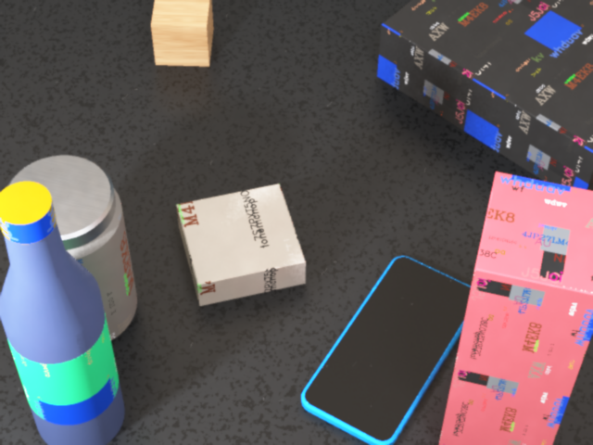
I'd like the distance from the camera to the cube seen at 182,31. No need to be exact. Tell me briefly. 1.02 m, roughly.
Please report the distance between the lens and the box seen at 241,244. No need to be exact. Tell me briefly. Estimated at 0.90 m.
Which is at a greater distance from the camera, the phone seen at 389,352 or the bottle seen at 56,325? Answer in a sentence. The farther one is the phone.
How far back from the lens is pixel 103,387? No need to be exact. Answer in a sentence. The camera is 0.78 m from pixel 103,387.
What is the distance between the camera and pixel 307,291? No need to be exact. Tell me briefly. Estimated at 0.91 m.
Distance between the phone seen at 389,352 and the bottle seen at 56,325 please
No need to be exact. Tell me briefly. Looks like 0.26 m.
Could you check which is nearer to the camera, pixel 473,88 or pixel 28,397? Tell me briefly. Looks like pixel 28,397.
